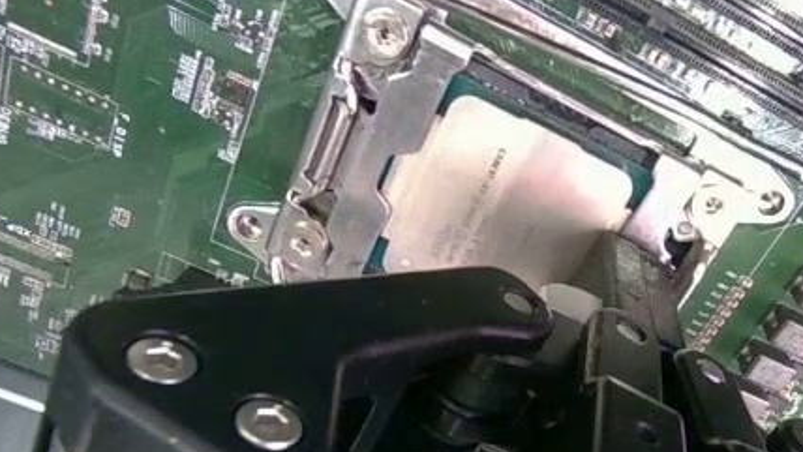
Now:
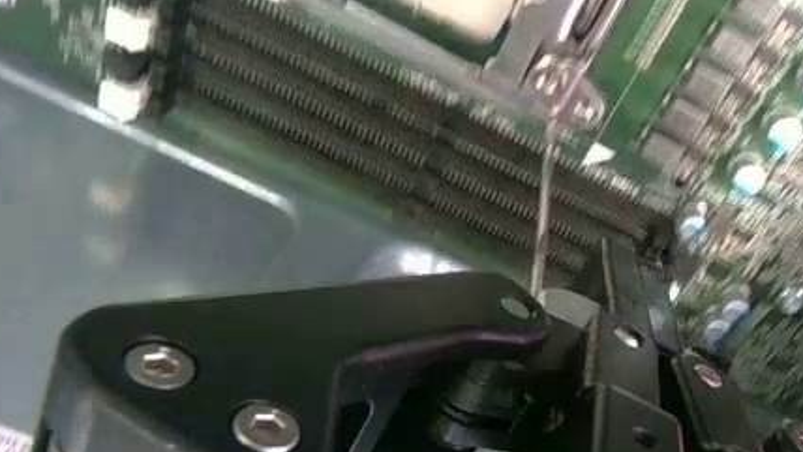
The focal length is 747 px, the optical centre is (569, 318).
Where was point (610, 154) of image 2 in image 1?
hidden
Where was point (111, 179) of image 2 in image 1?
out of view
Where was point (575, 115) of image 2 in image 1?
hidden
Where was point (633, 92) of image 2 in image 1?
hidden
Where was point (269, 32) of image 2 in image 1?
hidden
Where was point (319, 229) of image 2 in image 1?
out of view
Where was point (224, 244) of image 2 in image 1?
out of view
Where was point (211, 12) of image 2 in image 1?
hidden
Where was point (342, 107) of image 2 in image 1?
hidden
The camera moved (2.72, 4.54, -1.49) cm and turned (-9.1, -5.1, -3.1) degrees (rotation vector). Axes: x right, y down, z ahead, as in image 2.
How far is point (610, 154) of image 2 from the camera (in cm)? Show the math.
Match in image 1: hidden, so can't triangulate
Depth ≈ 20.2 cm
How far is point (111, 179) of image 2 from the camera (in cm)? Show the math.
Match in image 1: out of view, so can't triangulate
Depth ≈ 19.2 cm
